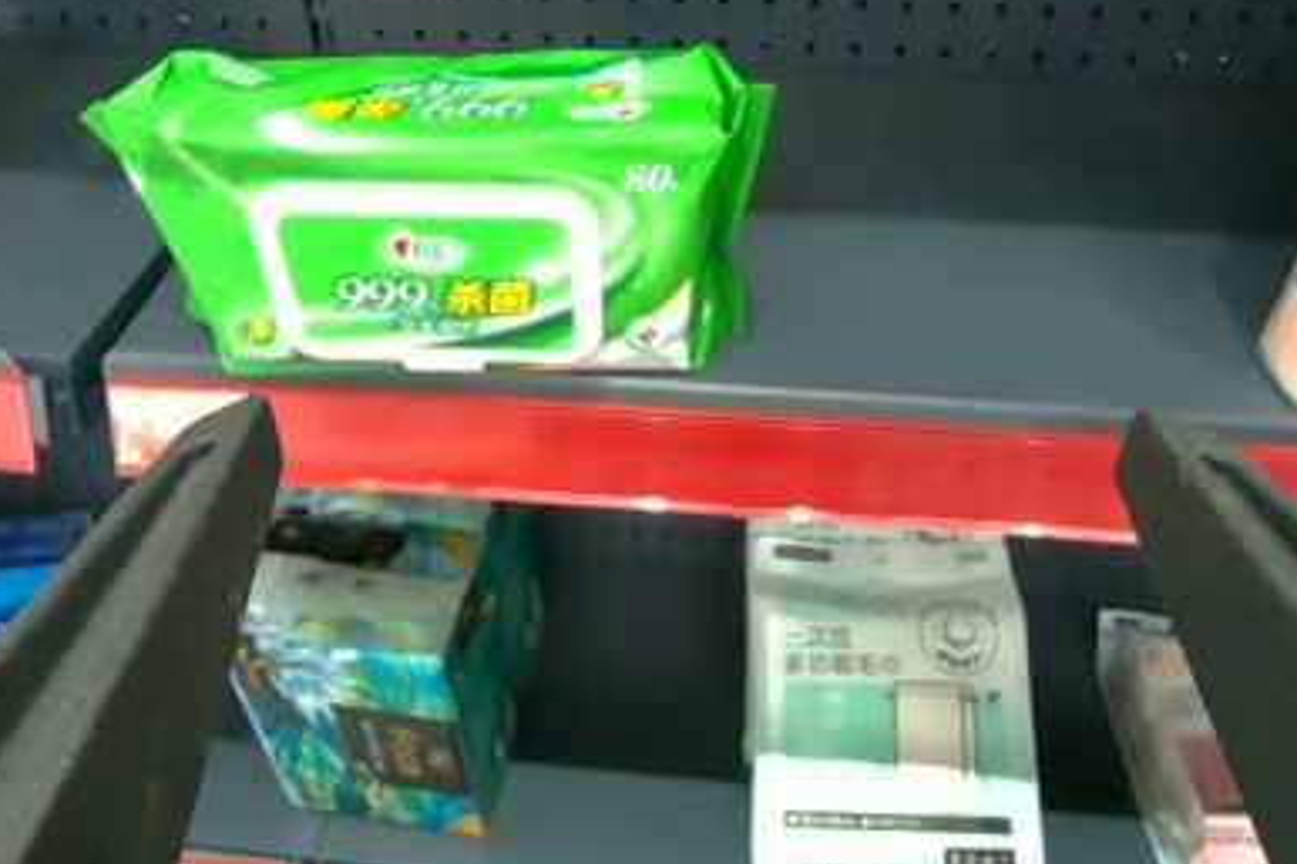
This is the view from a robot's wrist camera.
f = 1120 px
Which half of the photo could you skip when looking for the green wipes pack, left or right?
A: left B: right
B

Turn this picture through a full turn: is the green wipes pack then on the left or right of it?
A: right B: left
B

